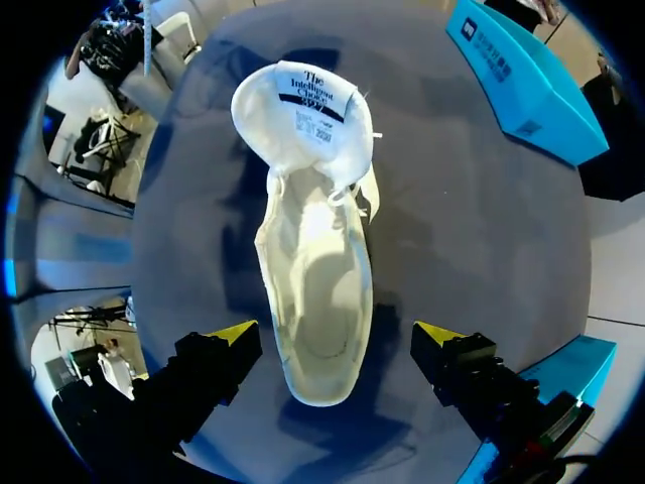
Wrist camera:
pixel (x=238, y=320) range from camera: 22.8 centimeters
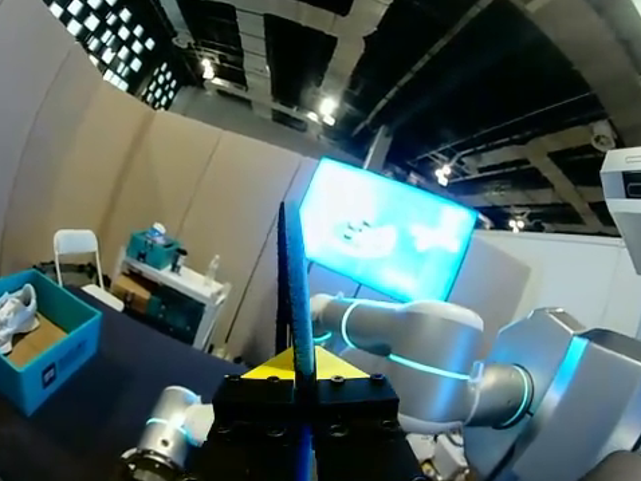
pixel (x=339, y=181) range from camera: 173.2 centimeters
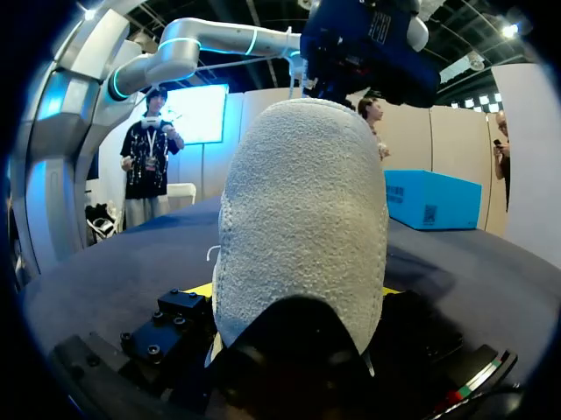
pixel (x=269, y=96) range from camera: 172.0 centimeters
